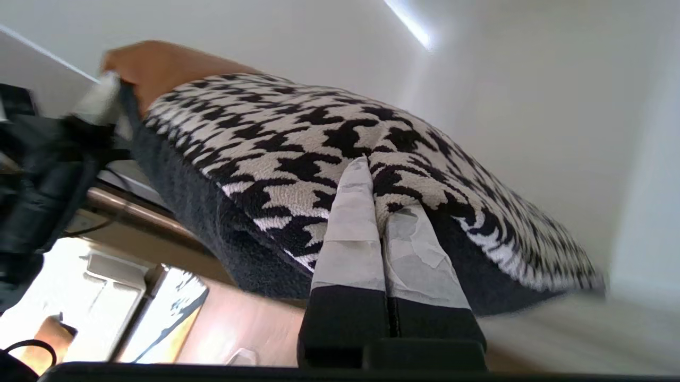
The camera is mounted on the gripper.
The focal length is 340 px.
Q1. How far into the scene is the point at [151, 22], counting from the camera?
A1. Approx. 20.4 inches.

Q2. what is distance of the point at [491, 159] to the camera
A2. Approx. 21.1 inches.

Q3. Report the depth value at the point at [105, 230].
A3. Approx. 24.1 inches.

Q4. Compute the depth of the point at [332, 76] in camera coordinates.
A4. Approx. 27.0 inches.

